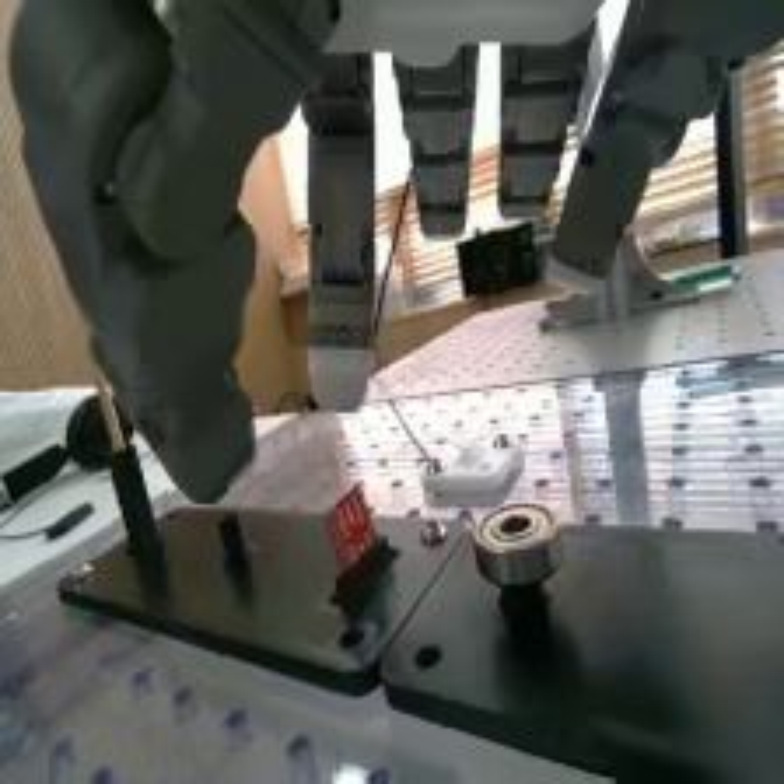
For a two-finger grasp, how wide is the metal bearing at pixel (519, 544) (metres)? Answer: 0.020 metres
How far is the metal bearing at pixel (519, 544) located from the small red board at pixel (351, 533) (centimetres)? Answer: 6.3 centimetres
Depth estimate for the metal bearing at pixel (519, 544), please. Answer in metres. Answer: 0.123 metres
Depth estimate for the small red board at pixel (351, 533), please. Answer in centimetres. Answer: 16.5 centimetres
